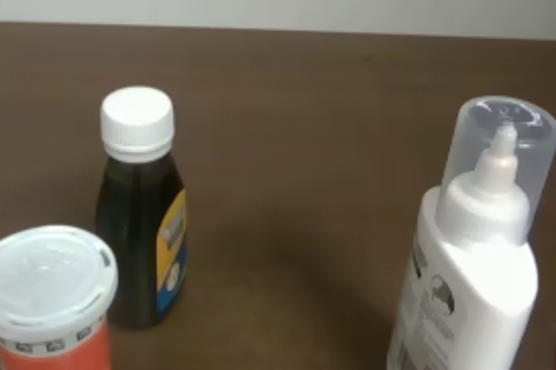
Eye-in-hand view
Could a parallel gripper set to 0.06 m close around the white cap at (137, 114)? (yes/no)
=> yes
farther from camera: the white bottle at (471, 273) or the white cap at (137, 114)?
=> white cap
